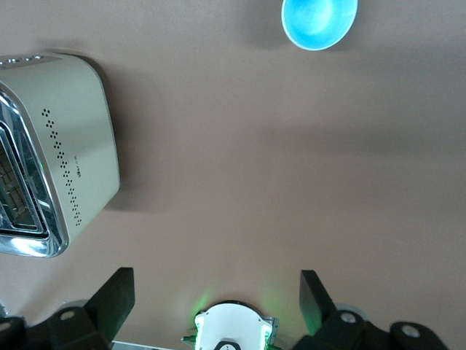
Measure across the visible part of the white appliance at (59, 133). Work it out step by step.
Real span ≈ 27.3 cm
Edge pixels: (59, 55), (59, 253)
Apparent span = 253 - 55 = 198 px
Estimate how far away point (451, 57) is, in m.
0.373
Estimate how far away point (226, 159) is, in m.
0.483
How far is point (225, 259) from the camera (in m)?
0.600
